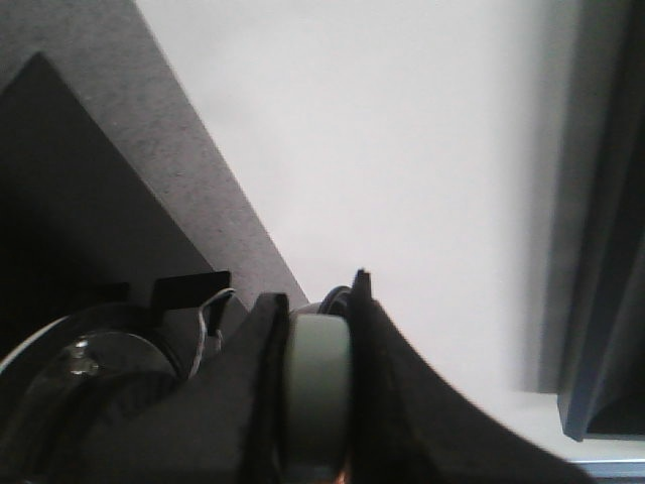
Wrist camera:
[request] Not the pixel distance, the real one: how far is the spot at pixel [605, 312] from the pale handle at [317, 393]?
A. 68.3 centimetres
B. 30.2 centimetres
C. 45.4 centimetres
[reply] C.
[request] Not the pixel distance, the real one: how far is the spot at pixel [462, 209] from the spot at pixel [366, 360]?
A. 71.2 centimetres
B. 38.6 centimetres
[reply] B.
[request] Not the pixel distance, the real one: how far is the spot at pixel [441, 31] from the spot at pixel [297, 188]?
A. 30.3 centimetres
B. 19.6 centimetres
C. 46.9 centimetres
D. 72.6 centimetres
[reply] B.
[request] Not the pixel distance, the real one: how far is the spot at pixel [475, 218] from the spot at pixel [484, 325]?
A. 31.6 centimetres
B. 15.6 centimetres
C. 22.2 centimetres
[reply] C.
